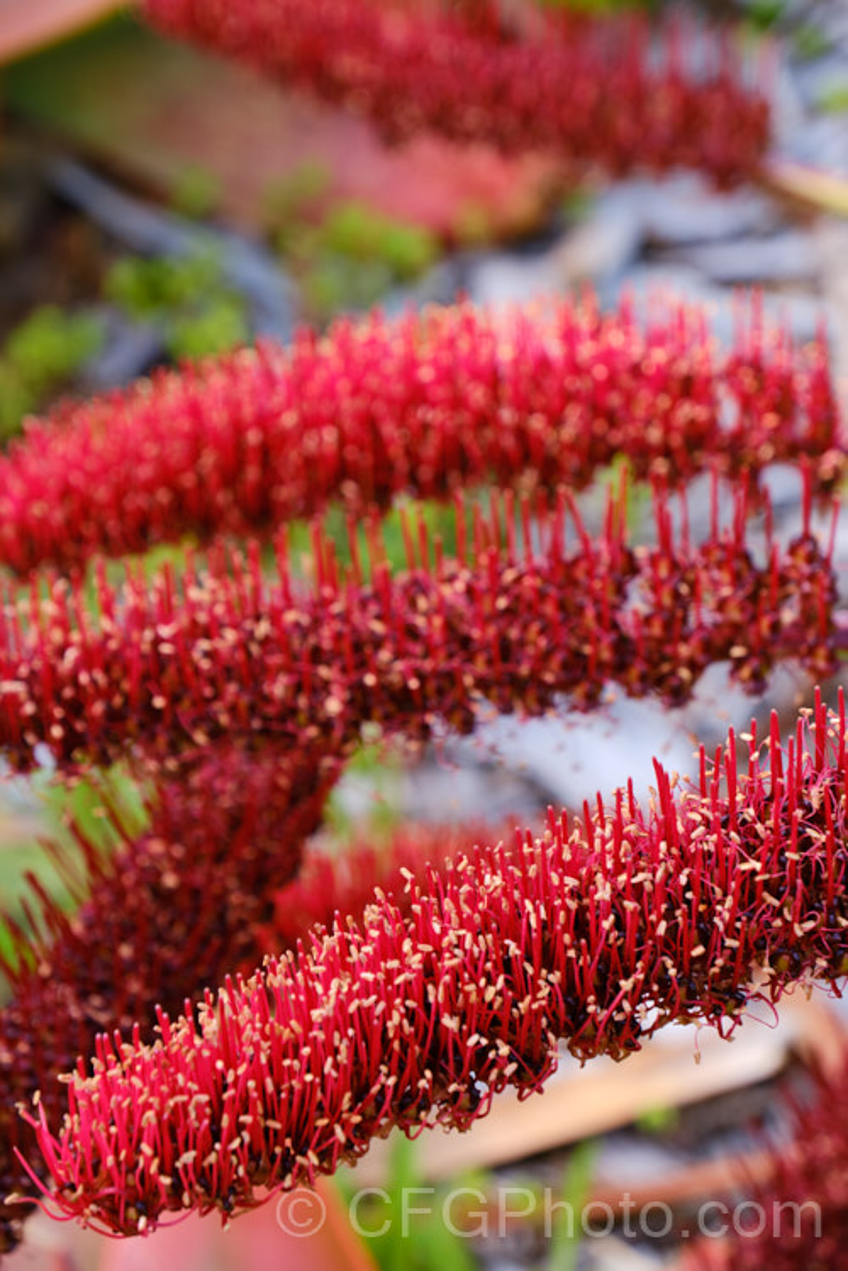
What's the depth of the red bottlebrush flower spike located at 360,878 in this frame? Use centimeters. Digits only. -> 63.3
